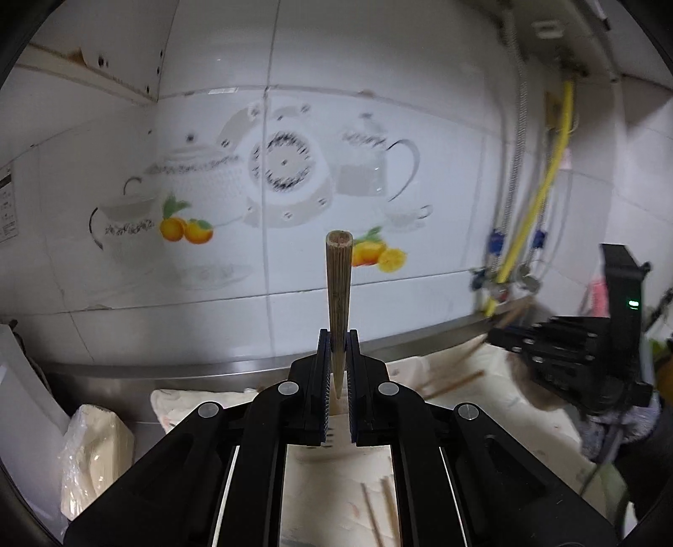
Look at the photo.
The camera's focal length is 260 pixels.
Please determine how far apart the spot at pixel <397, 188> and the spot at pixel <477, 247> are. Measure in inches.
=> approx. 8.4 inches
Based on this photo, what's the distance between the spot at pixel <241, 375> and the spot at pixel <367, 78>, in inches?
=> approx. 16.8 inches
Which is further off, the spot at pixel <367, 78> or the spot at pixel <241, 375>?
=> the spot at pixel <241, 375>
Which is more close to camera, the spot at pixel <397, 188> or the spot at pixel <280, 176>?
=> the spot at pixel <280, 176>
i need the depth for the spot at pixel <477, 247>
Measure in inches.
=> approx. 16.6 inches
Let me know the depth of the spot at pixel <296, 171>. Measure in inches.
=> approx. 10.7 inches
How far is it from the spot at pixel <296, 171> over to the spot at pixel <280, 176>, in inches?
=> approx. 0.7 inches
